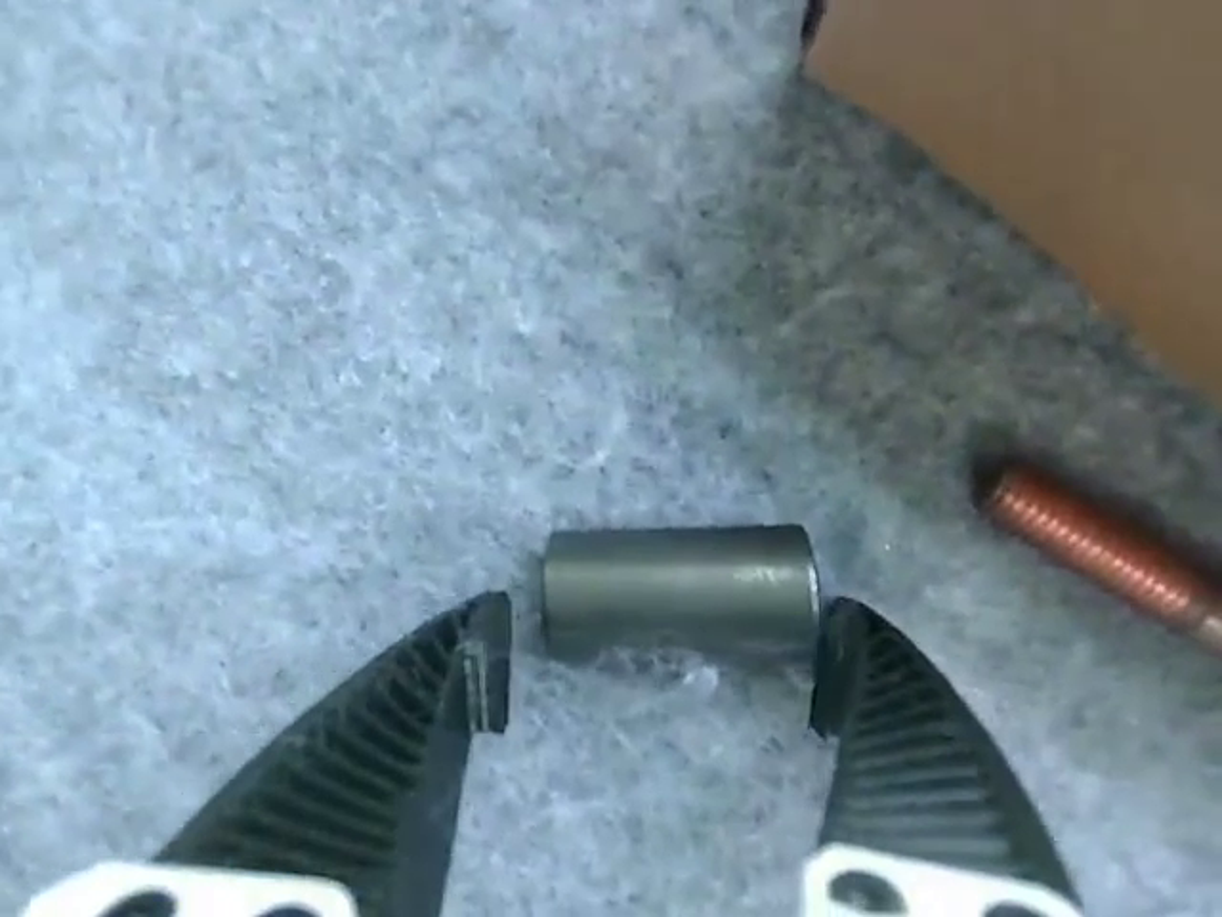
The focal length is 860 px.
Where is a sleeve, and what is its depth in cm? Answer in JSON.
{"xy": [678, 595], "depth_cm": 11.1}
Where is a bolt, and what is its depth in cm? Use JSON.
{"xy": [1098, 554], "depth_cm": 10.7}
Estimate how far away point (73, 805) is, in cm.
13.2
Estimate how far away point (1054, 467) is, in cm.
11.4
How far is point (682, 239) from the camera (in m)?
0.12
